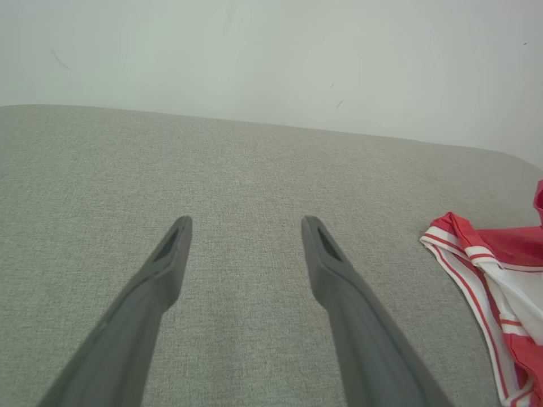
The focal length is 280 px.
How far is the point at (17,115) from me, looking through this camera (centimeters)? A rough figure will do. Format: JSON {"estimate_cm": 32}
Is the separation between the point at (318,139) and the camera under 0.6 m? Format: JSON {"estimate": true}
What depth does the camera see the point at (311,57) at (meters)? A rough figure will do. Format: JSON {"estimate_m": 0.53}
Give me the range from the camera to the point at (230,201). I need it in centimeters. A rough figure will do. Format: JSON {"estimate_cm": 26}
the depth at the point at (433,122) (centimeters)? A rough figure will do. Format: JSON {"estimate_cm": 69}
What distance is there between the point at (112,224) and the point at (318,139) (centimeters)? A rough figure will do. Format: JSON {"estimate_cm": 31}
